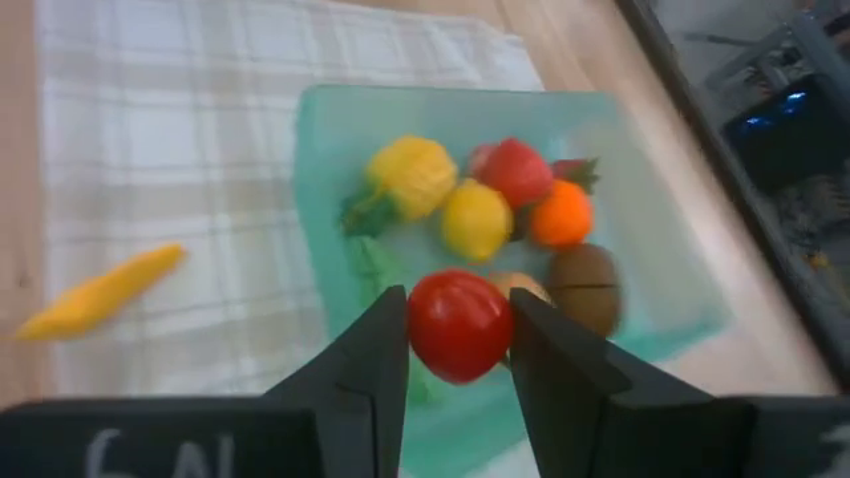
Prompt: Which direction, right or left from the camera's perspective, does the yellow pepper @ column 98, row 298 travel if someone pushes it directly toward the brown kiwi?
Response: right

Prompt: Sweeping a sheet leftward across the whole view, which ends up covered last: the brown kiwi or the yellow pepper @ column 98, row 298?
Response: the yellow pepper

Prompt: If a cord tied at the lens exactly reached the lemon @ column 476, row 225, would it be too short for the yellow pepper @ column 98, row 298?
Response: no

